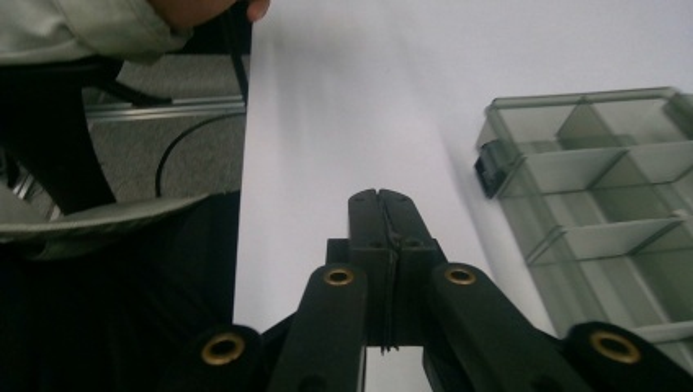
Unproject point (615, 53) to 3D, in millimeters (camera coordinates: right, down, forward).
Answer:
(253, -134, 331)

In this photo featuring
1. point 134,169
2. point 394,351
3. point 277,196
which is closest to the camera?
point 394,351

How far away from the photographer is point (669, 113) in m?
0.239

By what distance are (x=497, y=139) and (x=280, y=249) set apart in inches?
5.79

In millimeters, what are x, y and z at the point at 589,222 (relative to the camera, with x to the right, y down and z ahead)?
(154, 17, 223)

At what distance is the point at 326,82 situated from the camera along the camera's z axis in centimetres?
30.1

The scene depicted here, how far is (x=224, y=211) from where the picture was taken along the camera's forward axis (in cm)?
36.4

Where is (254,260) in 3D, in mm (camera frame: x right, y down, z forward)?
(-53, 38, 207)

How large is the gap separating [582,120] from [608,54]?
0.153 metres

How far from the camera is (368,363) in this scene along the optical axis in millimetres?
175

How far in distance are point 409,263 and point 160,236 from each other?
12.13 inches

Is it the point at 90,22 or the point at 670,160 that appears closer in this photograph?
the point at 670,160

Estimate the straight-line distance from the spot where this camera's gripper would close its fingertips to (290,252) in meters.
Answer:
0.110

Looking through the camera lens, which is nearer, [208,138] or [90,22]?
[90,22]

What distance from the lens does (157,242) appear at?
31.8cm

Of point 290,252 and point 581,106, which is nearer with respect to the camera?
point 290,252

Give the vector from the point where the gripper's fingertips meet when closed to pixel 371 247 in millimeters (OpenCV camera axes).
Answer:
(-3, 4, -37)

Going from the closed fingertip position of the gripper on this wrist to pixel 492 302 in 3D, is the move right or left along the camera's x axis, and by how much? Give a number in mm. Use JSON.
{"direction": "right", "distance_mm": 17}

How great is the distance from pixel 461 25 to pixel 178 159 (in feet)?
3.213

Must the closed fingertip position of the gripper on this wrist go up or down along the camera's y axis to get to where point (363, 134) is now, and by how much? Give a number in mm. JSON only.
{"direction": "up", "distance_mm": 52}

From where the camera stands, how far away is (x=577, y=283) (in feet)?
0.531

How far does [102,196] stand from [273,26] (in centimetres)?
29.4

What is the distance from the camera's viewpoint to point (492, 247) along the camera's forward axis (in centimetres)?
21.3

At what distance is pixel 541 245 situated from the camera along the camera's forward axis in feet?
0.611

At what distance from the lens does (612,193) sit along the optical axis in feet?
0.715

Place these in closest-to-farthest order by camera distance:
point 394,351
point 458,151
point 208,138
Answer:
point 394,351, point 458,151, point 208,138

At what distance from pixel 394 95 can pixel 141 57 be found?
0.226 meters
